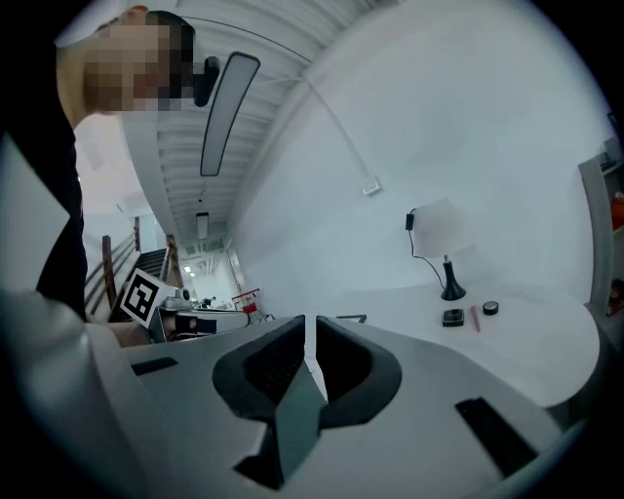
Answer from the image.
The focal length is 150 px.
Which lies at the greater depth: the surface at <287, 217> or the surface at <324, 254>? -> As for the surface at <287, 217> and the surface at <324, 254>, the farther away is the surface at <287, 217>.
Can you tell me whether the surface at <374, 223> or the surface at <302, 134> is closer to the camera? -> Between the surface at <374, 223> and the surface at <302, 134>, the one more in the foreground is the surface at <374, 223>.
What's the z-distance of the surface at <286, 252> from the camera? Give it in metres. -> In camera coordinates, the surface at <286, 252> has a depth of 1.48 m.
Compute the norm of the vector from the surface at <324, 254> to the surface at <306, 293>. Give it in metres. -> The Euclidean distance from the surface at <324, 254> to the surface at <306, 293> measures 0.49 m.
What distance is the surface at <286, 202> from the camera at? Give it in metres. -> From the look of it, the surface at <286, 202> is 1.32 m from the camera.
Depth to the surface at <306, 293>, please. Give it in metres. -> The surface at <306, 293> lies at roughly 1.36 m from the camera.
Let me check the distance from the surface at <374, 223> to the surface at <286, 252>. Give it in metres. -> Straight-line distance, the surface at <374, 223> to the surface at <286, 252>: 0.96 m.
